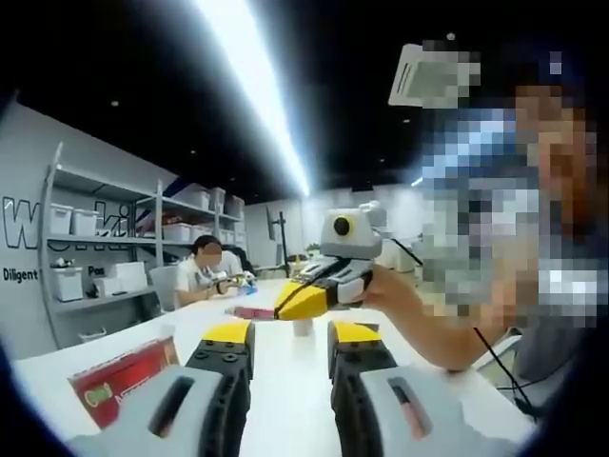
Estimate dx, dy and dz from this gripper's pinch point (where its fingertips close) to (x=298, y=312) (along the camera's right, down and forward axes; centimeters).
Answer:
(0.2, 2.4, 4.8)

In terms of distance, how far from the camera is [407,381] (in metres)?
0.048

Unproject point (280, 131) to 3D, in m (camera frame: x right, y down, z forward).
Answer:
(-0.247, -1.330, 2.464)

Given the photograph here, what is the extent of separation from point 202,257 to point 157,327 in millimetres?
872

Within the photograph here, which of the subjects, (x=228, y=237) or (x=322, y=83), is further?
(x=228, y=237)

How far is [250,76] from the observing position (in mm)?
1418

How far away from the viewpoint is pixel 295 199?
5.479 metres

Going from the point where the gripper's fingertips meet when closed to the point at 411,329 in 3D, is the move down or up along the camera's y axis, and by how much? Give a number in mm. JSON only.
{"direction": "down", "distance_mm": 114}

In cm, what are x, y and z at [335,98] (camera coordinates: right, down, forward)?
(43.0, -154.5, 194.9)

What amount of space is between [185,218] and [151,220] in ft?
3.157

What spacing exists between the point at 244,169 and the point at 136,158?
209.6 cm

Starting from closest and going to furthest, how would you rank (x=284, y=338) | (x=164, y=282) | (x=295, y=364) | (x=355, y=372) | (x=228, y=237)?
1. (x=355, y=372)
2. (x=295, y=364)
3. (x=284, y=338)
4. (x=164, y=282)
5. (x=228, y=237)

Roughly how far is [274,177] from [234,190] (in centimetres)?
114.3

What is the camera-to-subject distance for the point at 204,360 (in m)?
0.061

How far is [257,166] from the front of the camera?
3652 millimetres

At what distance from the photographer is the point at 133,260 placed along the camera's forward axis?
2.029 metres

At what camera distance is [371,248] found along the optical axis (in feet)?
0.755

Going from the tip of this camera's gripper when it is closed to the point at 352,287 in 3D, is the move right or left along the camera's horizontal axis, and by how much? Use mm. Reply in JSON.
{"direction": "right", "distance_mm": 59}

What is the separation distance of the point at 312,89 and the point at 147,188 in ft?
8.978

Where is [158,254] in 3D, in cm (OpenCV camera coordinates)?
(-164.6, 28.0, 192.9)

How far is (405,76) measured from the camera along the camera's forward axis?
1.306 meters

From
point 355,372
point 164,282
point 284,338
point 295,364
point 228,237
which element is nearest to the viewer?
point 355,372

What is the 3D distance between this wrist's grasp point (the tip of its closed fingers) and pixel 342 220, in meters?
0.144

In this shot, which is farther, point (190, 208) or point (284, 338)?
point (190, 208)

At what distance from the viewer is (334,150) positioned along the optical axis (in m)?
3.312

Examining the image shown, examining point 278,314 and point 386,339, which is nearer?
point 278,314

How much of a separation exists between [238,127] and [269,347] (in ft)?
8.553
